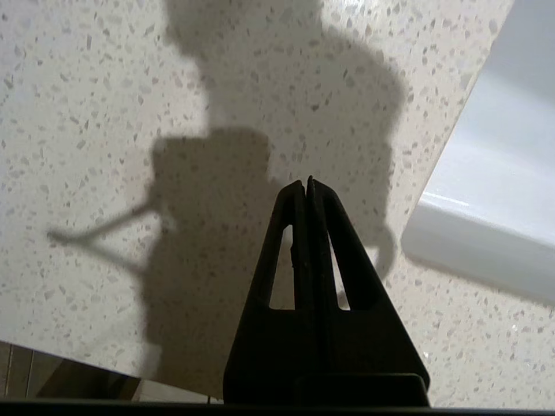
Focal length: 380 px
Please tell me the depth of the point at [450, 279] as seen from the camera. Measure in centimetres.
21.2 cm.
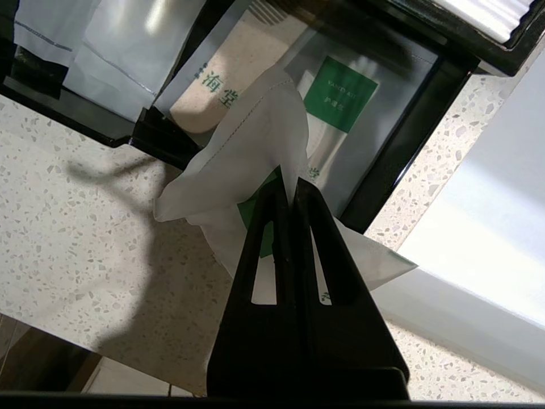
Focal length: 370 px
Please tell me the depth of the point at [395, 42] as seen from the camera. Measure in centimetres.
18.2 cm.
